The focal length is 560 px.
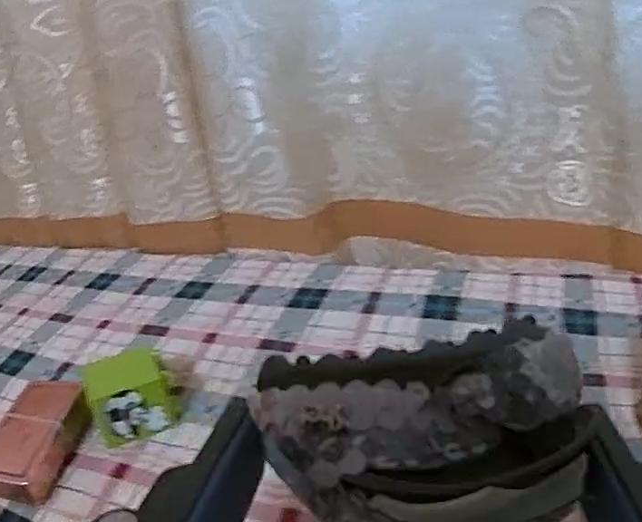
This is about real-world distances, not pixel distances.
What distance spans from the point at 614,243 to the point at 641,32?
0.472ft

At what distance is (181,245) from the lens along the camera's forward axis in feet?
1.402

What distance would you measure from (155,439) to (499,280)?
232 mm

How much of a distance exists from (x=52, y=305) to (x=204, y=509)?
0.347 m

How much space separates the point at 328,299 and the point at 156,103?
0.607 ft

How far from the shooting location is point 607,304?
1.022 feet

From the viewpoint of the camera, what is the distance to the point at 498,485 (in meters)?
0.083

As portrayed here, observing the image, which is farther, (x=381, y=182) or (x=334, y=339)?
(x=381, y=182)

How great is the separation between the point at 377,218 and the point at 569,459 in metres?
0.316

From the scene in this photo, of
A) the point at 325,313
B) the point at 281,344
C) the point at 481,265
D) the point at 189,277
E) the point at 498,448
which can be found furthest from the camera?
the point at 189,277

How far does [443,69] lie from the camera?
0.321 metres

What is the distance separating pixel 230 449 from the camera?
0.099 m

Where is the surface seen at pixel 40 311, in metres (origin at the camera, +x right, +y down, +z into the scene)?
(-0.209, 0.035, 0.372)

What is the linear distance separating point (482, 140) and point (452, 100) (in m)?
0.032

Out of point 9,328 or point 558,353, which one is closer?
point 558,353

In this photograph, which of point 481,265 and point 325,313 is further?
point 481,265

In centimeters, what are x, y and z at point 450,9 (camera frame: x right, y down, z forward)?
(7.2, -15.1, 30.1)

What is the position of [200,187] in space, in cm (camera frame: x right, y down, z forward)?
(-8.9, -5.4, 39.8)

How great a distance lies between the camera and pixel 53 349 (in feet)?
1.072

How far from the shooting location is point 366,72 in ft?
1.146

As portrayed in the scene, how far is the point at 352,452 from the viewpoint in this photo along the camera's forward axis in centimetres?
9.2

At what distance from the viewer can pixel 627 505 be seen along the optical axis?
7.3 centimetres

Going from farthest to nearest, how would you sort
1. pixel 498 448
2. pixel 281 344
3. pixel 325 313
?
pixel 325 313 > pixel 281 344 > pixel 498 448
